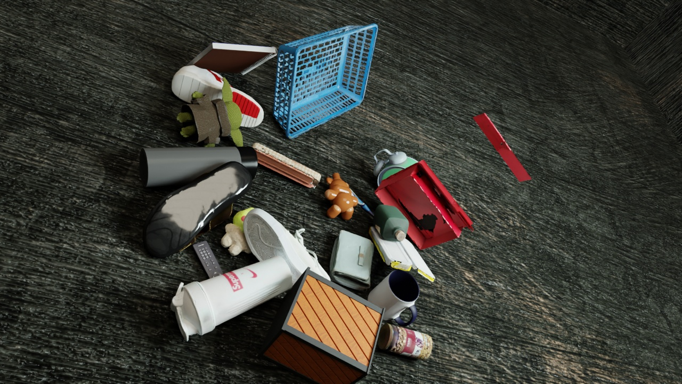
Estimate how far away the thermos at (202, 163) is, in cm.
108.2
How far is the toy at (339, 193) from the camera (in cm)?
123.7
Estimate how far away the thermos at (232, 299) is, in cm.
92.1
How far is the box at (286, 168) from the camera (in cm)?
119.7
